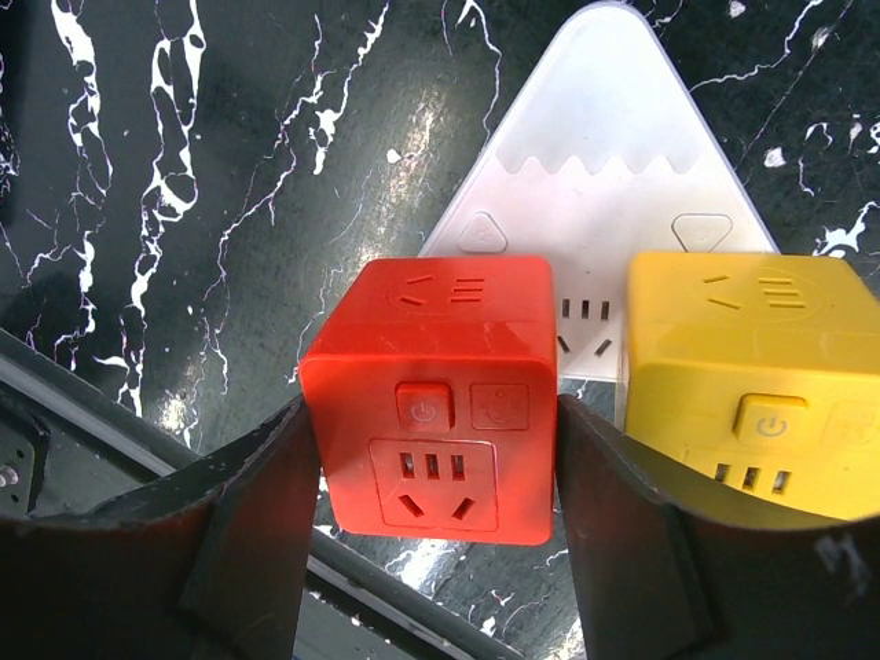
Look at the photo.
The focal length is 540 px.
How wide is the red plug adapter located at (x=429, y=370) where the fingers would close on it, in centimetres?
5.8cm.
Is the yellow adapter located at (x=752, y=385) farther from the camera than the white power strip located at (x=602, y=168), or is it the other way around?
The white power strip.
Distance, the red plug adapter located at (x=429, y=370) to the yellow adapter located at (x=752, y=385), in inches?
2.7in.
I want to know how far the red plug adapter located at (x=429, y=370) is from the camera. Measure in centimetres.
12.0cm.
